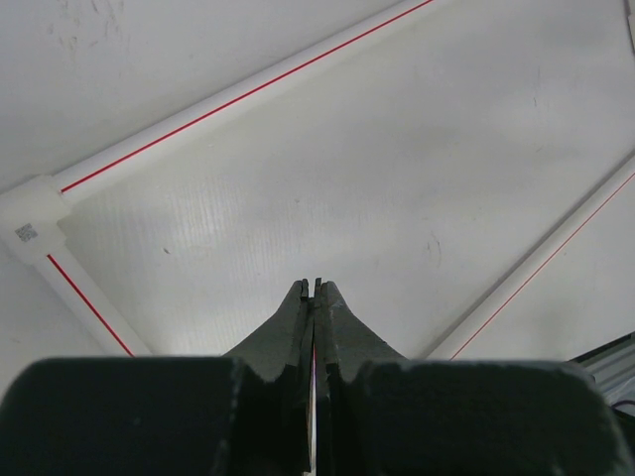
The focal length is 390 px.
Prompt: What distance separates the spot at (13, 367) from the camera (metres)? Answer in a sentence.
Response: The range from the camera to the spot at (13, 367) is 0.30 metres.

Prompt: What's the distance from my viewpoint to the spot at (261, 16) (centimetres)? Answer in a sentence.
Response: From the viewpoint of this photo, the spot at (261, 16) is 36 centimetres away.

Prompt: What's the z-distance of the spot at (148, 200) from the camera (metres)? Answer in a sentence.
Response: The camera is separated from the spot at (148, 200) by 0.33 metres.

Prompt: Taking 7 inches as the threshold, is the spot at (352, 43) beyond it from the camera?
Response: yep

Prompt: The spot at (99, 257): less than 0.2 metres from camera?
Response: nope

